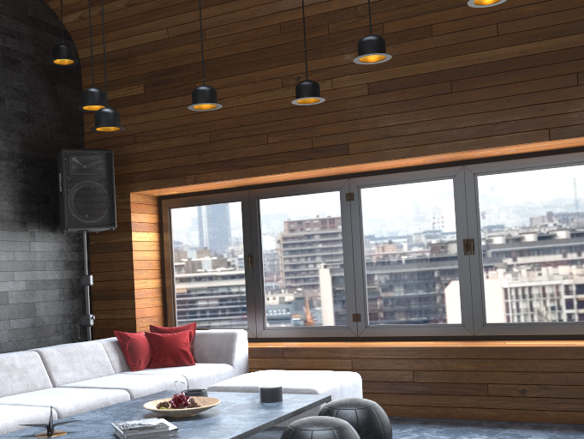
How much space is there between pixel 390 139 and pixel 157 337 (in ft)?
7.93

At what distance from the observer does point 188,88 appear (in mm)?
6712

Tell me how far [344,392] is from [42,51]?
4.13 metres

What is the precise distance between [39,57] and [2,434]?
13.0 feet

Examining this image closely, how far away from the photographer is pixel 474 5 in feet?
14.0

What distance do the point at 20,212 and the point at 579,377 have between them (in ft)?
14.8

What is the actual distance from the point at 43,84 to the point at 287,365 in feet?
10.8

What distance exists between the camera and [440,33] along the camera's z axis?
19.1 feet

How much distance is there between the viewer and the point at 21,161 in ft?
20.9

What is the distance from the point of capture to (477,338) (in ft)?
19.8

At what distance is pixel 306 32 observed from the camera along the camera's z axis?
6267 millimetres

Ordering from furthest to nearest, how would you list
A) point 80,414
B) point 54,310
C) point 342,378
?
point 54,310, point 342,378, point 80,414

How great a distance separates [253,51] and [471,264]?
2.50m

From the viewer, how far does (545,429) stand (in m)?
5.15

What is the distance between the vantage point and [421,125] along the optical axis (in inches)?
230

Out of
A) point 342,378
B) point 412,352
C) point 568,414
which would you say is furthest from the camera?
point 412,352

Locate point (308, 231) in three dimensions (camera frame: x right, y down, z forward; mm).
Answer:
(143, 103, 6693)

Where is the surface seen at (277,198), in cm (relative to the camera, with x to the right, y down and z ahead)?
(-14, -19, 683)

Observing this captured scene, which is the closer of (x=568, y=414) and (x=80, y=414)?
(x=80, y=414)

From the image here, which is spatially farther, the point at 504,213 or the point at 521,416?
the point at 504,213

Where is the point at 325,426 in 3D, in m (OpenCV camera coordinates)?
(0.15, 0.91, 3.32)

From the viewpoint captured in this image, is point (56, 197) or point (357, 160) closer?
point (357, 160)

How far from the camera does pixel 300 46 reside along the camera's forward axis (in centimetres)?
629
